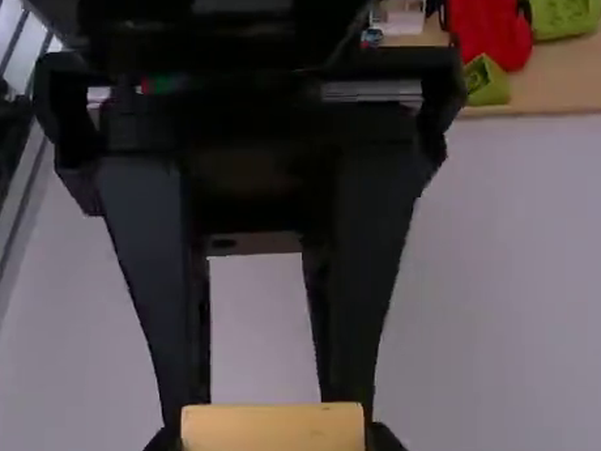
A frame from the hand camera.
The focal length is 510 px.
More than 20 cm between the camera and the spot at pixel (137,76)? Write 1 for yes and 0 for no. 0
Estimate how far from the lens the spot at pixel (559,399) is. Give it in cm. 32.3 cm, roughly.
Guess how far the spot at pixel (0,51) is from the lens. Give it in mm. It's 514 mm away.
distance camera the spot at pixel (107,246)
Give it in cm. 42.8 cm, roughly.
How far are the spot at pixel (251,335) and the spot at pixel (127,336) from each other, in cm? It comes to 9.9 cm.
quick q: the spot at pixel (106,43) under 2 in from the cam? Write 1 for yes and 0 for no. 0
